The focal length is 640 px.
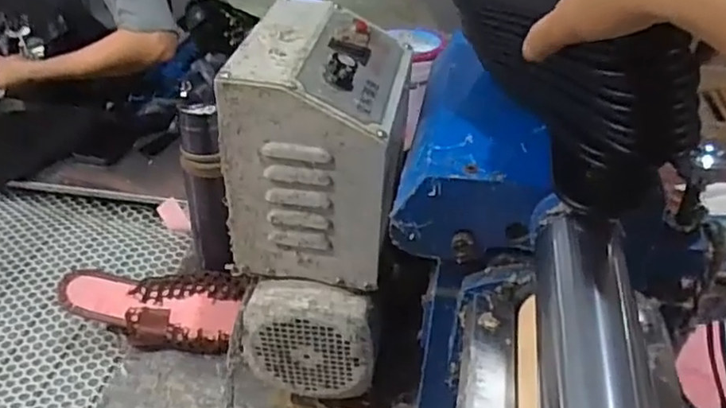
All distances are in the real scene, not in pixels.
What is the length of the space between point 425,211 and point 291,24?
0.235 m

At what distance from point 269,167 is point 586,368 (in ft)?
1.013

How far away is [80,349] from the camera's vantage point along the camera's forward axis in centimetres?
77.0

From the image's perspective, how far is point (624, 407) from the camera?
0.302 meters

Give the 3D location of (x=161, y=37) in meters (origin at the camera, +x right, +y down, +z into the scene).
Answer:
(-0.350, -0.287, 1.099)

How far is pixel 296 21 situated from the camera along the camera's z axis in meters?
0.585

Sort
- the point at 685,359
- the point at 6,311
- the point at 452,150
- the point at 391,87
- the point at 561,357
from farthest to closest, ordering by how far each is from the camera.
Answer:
the point at 6,311 > the point at 685,359 > the point at 391,87 > the point at 452,150 > the point at 561,357

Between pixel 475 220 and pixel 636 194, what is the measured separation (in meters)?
0.106

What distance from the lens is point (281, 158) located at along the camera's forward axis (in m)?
0.525

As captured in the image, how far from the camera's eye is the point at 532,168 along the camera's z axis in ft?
1.462

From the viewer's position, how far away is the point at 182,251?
2.988 ft

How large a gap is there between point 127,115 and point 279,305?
27.08 inches

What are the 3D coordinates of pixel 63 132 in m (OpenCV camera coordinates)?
(-0.516, -0.123, 1.082)

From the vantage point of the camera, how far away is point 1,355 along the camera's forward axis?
29.71 inches

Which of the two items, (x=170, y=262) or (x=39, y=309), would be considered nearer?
(x=39, y=309)

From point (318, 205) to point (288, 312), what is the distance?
0.370 feet

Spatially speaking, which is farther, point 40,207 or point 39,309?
point 40,207

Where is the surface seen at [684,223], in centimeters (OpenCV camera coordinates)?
(22.2, 1.4, 45.1)

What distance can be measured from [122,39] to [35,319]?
53.7 cm

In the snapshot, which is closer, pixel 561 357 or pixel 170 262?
pixel 561 357

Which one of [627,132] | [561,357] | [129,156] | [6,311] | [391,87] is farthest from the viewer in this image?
[129,156]

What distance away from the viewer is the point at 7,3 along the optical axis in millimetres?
1224

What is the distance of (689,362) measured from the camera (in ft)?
2.220
